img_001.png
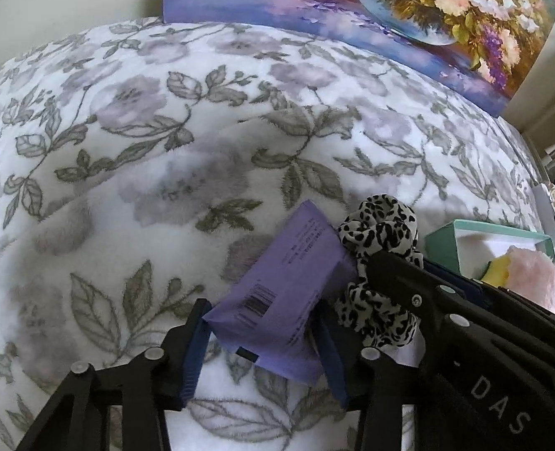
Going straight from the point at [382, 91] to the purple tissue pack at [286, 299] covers 246 millimetres.
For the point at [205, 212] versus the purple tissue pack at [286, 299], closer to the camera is the purple tissue pack at [286, 299].
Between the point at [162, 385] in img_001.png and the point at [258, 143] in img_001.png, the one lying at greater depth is the point at [258, 143] in img_001.png.
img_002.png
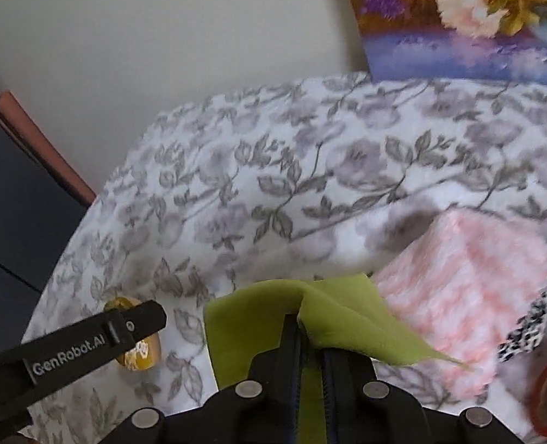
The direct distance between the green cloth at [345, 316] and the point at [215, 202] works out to 337 millimetres.
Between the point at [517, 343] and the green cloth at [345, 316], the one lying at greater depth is the point at [517, 343].
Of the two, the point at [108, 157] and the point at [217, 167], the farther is the point at [108, 157].
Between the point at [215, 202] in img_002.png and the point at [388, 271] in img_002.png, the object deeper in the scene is the point at [215, 202] in img_002.png.
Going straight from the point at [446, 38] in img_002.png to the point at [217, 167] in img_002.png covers 354 millimetres.
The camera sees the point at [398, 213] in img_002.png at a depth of 279 millimetres.
